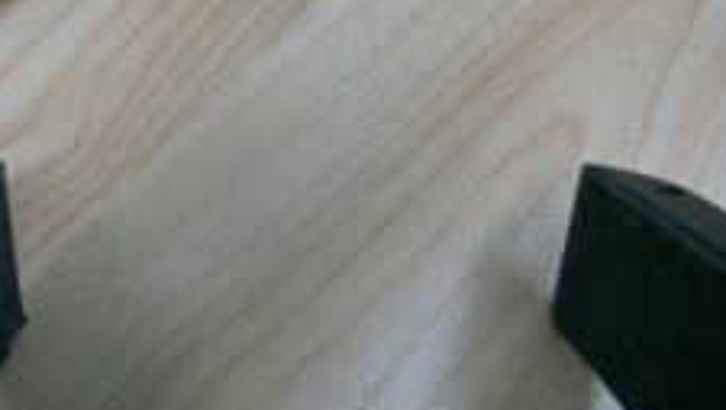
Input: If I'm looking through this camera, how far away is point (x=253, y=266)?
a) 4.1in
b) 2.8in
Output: a) 4.1in
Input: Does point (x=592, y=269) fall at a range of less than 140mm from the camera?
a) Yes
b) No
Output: a) Yes
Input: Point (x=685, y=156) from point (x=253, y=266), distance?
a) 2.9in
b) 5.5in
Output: a) 2.9in
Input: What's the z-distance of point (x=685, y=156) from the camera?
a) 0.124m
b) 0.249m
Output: a) 0.124m
